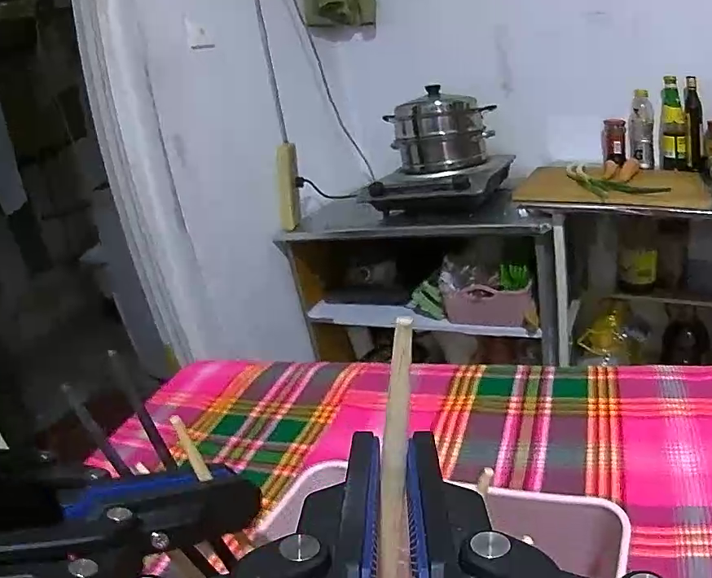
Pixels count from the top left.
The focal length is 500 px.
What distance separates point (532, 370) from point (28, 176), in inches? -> 110.4 inches.
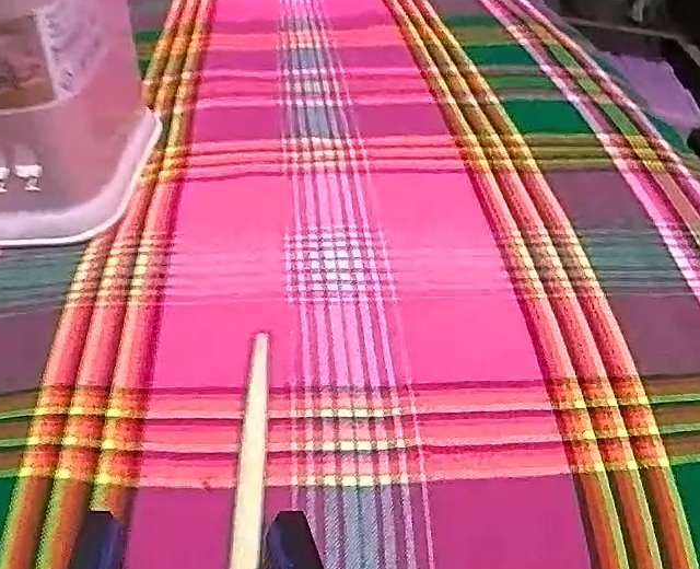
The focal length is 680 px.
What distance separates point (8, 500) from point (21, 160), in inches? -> 4.8 inches.
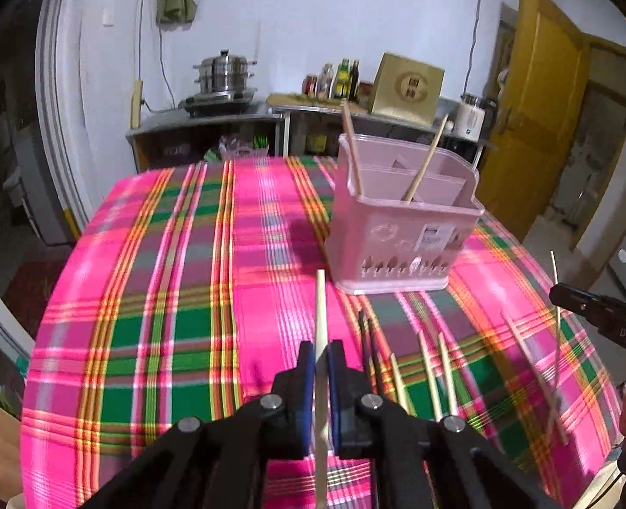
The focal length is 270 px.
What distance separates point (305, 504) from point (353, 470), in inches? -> 1.7 inches.
